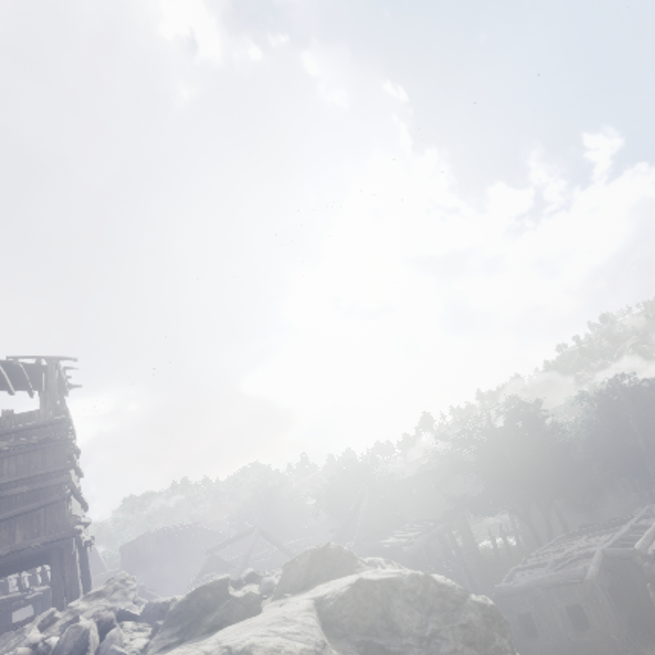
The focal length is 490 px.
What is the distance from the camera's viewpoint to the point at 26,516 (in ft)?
49.4

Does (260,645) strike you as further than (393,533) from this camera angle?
No

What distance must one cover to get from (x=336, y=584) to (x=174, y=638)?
2374mm

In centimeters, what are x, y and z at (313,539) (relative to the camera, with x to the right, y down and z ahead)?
(-114, 2313, 5652)

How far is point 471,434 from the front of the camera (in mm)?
40264

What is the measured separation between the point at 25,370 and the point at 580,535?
1157 inches

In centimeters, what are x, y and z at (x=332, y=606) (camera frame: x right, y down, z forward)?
(11, 388, 725)

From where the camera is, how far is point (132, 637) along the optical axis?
8.57 metres

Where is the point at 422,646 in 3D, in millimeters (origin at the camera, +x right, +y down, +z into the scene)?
(1351, 4354, 7081)

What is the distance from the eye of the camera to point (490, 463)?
39204 mm

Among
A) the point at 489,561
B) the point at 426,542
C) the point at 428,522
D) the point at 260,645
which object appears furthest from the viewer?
the point at 489,561

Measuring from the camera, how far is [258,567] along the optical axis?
2184 inches

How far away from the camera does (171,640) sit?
746 cm

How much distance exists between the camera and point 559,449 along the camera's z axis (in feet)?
125

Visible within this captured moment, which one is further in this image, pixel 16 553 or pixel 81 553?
pixel 81 553

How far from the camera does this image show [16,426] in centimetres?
1585

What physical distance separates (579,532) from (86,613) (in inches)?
1059

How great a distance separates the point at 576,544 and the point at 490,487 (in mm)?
13898

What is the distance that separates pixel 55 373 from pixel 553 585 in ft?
69.3

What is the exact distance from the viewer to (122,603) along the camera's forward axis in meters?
11.5

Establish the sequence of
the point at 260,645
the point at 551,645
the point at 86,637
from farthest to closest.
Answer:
the point at 551,645 → the point at 86,637 → the point at 260,645

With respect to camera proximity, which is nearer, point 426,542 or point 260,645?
point 260,645

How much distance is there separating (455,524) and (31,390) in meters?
42.9
